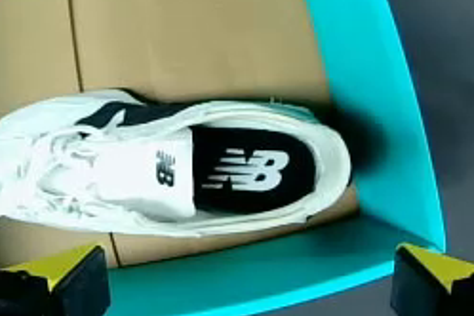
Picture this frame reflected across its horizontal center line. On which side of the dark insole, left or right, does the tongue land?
left
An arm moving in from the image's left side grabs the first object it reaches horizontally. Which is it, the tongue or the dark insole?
the tongue
